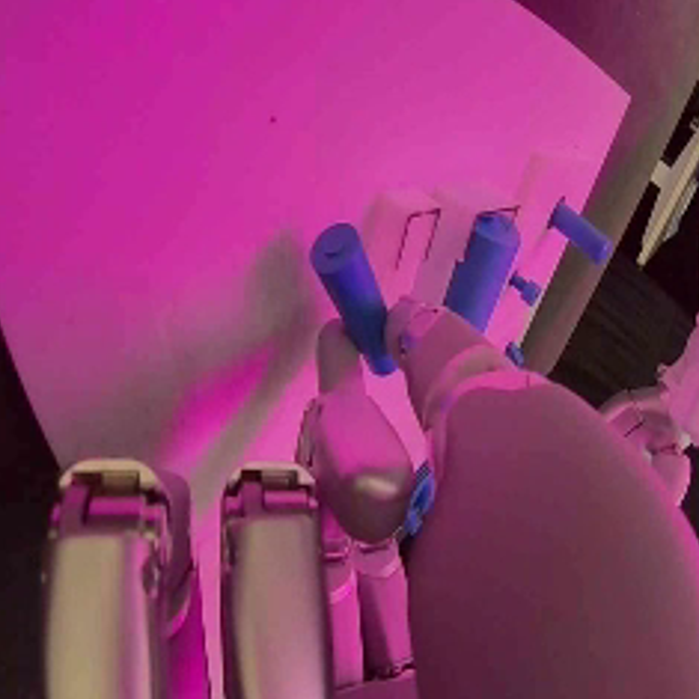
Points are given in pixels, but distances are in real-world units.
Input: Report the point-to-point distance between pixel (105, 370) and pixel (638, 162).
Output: 57.1 cm
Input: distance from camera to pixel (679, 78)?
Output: 36.5 cm
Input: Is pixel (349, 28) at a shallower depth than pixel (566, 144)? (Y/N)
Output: Y
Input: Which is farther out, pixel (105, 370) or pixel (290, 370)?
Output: pixel (290, 370)
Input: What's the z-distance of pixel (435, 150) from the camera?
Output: 14.4 cm
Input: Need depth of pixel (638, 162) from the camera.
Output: 41.6 cm
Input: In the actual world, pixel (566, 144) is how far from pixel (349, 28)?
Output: 18.5 cm
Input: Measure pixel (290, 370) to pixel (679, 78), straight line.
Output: 56.5 cm
